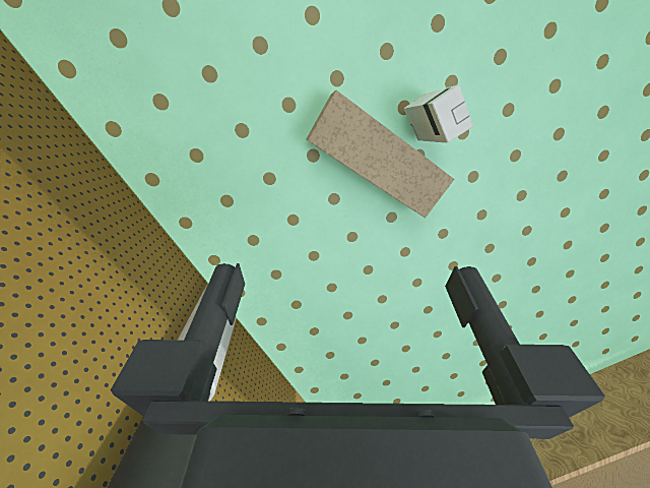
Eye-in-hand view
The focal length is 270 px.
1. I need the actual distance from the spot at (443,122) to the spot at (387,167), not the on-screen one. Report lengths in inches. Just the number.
2.7
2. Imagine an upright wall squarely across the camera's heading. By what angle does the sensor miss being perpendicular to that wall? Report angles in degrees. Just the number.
24
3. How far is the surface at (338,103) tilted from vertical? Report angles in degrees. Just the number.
90
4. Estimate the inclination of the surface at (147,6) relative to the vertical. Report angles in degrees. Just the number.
90
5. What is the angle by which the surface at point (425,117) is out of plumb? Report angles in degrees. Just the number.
0
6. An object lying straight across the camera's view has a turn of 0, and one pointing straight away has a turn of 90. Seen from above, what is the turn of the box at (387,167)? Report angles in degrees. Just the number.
32
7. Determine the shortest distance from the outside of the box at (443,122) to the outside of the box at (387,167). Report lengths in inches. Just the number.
0.6
